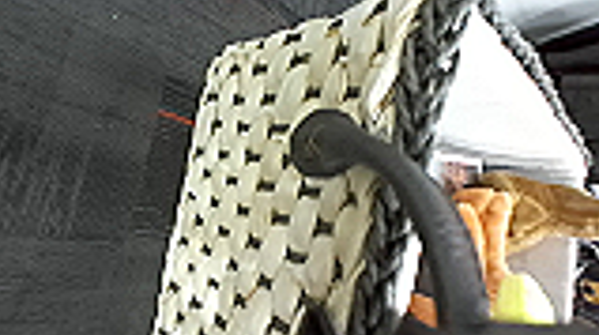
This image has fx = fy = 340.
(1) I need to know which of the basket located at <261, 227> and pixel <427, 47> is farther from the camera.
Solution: The basket located at <261, 227>.
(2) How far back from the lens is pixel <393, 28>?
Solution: 12.4 cm.
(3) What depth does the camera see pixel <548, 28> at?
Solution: 80.8 cm.
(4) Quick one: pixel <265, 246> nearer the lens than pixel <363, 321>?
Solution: Nope.
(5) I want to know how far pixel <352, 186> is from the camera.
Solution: 12.3 cm.
